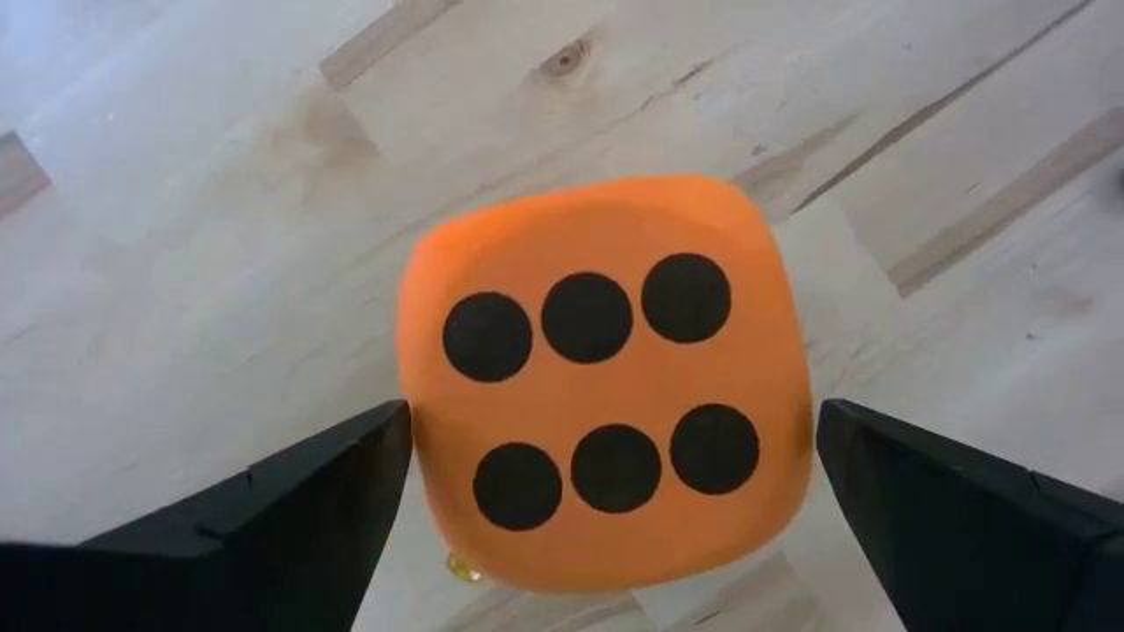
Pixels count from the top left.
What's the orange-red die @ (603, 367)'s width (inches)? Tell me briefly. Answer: The orange-red die @ (603, 367): about 2.9 inches.
